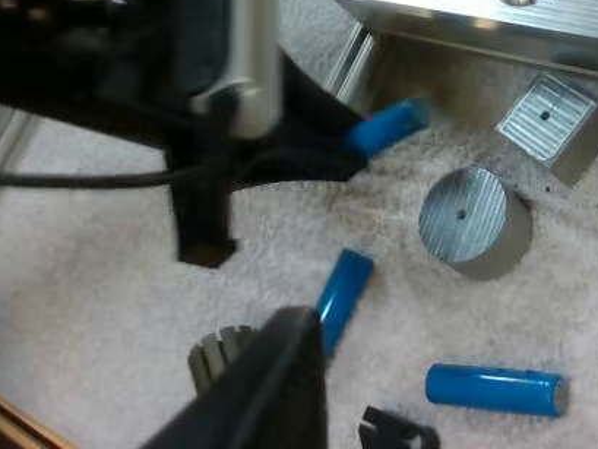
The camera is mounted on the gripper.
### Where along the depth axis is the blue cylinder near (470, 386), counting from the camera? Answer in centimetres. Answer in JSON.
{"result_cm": 40.5}

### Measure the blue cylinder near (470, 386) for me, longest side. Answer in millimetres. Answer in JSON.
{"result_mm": 66}

